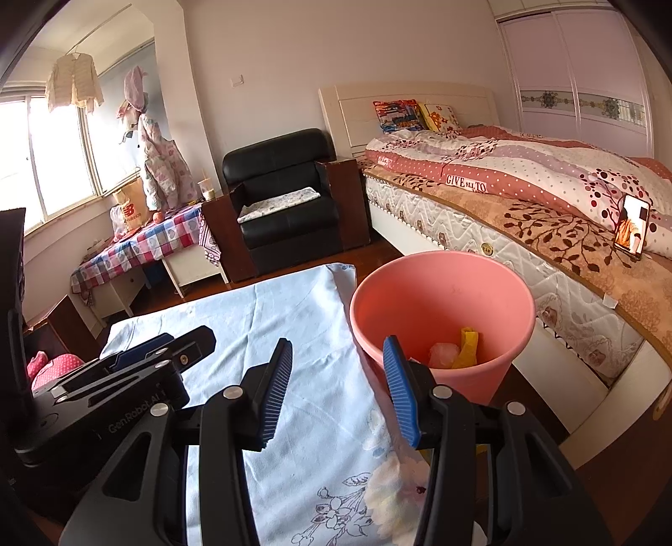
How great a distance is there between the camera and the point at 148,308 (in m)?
1.52

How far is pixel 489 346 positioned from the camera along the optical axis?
0.35 meters

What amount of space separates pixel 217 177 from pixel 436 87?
6.582 ft

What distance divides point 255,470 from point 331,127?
6.703ft

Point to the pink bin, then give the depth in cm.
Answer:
(441, 290), 38.9 cm

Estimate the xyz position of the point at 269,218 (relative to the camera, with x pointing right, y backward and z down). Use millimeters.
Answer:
(-376, -1365, -323)

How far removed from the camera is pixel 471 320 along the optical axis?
1.244 feet

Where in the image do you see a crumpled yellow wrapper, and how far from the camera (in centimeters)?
(467, 349), 36.5 centimeters

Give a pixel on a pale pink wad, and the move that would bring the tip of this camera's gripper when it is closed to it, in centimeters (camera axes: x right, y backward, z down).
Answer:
[442,353], offset (18.0, -27.9, 9.5)

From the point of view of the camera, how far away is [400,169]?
1.03 metres

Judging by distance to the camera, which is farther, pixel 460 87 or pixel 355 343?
pixel 460 87

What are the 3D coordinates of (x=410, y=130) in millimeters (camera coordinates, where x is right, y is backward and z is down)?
(509, -1548, -1021)

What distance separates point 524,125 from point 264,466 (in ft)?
11.53

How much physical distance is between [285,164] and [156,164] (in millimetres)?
946

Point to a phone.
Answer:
(632, 231)

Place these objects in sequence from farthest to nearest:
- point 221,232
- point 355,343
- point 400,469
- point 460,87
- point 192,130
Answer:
point 460,87
point 192,130
point 221,232
point 355,343
point 400,469

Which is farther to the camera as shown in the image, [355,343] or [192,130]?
[192,130]

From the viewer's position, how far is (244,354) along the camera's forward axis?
1.051ft

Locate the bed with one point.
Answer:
[525,219]

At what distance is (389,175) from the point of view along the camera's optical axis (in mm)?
1096

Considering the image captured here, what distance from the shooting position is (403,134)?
1480 millimetres

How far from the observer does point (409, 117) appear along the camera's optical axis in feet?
5.53
